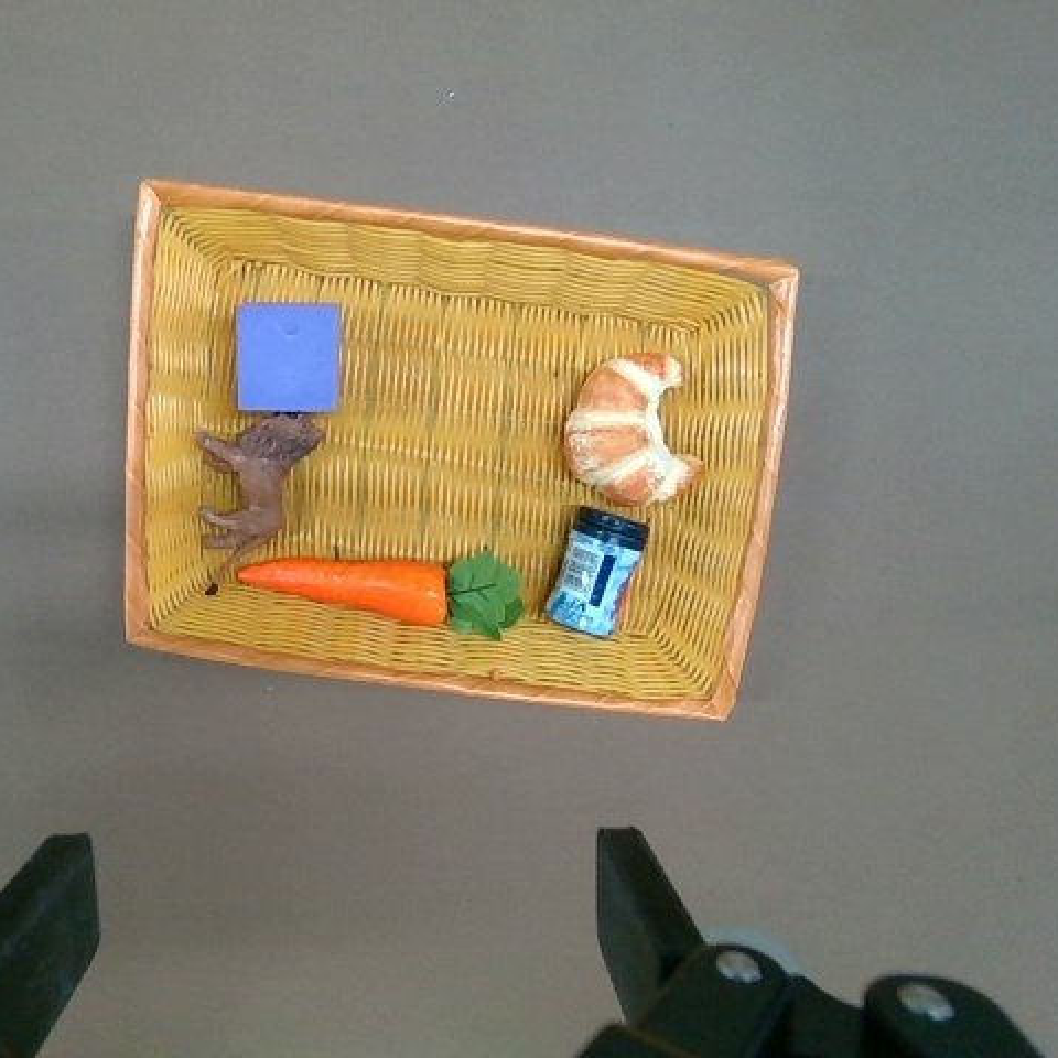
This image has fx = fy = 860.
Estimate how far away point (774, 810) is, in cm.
62.0
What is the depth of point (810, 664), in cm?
60.3
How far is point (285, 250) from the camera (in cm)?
53.3
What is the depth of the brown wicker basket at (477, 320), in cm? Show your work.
Physical size ≈ 39.7 cm
Edges: (129, 415), (774, 493)
Apparent size = √((774 − 129)² + (493 − 415)²) = 650 px
Depth = focal length × physical size ÷ apparent size = 860 × 39.7 ÷ 650 = 52.5 cm
